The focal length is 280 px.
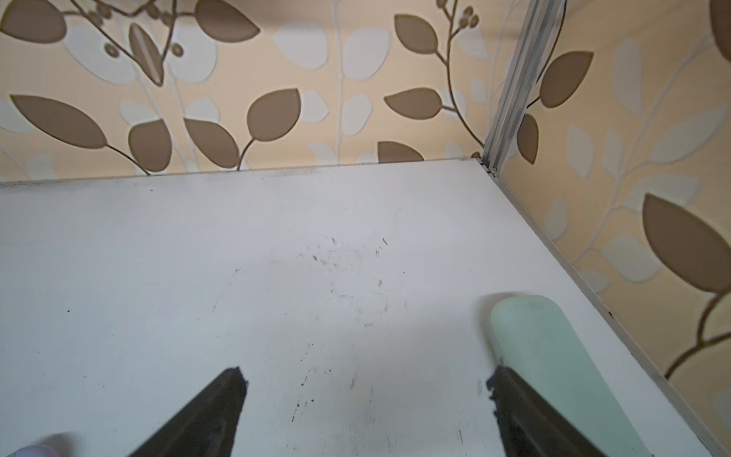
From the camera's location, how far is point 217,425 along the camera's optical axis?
3.19 inches

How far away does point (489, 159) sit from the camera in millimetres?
583

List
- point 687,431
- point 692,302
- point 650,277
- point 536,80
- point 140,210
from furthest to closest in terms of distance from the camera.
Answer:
point 536,80 → point 140,210 → point 650,277 → point 692,302 → point 687,431

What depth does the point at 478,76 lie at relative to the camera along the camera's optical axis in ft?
1.633

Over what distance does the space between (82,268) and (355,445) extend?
385mm

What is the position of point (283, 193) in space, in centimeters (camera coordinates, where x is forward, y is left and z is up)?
(47.0, 13.7, 5.4)

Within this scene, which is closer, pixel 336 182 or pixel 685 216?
pixel 685 216

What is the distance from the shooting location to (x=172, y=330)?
297 mm

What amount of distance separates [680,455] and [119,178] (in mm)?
779

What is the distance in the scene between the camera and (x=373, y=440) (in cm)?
23.3

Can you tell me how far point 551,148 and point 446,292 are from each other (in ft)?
1.034

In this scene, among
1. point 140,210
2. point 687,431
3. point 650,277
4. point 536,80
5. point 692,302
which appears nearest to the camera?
point 687,431

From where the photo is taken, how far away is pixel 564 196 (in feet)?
1.456

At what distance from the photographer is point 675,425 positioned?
0.791 ft

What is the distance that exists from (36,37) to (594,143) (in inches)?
30.96

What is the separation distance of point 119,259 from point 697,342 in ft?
2.194

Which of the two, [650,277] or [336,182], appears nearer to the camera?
[650,277]

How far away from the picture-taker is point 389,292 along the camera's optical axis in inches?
13.24

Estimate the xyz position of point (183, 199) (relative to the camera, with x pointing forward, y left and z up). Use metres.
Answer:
(0.452, 0.293, 0.043)

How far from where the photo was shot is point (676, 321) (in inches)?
12.03

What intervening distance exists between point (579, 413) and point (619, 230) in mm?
263

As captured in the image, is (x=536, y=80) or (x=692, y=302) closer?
(x=692, y=302)

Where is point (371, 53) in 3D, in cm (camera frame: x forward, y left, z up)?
(45.3, -1.1, 26.6)
